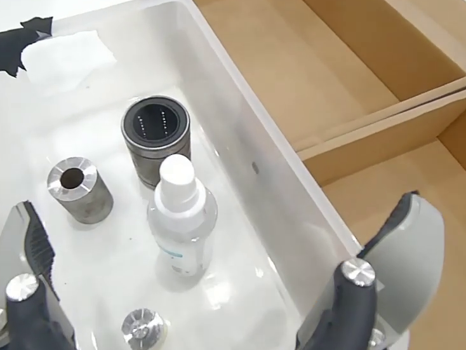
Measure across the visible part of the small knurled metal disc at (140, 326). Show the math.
Real size: about 2.6 cm
Edge pixels: (129, 312), (156, 345)
Size in pixels = sqrt((156 - 129)^2 + (345 - 312)^2) = 43 px
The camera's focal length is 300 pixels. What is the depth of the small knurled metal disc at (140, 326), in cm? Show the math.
Distance = focal length * real size / size in pixels = 300 * 2.6 / 43 = 18.1 cm
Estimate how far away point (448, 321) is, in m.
0.221
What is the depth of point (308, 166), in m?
0.225
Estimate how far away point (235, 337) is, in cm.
22.1
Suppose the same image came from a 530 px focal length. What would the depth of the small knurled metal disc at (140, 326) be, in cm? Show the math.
Distance = focal length * real size / size in pixels = 530 * 2.6 / 43 = 32.0 cm
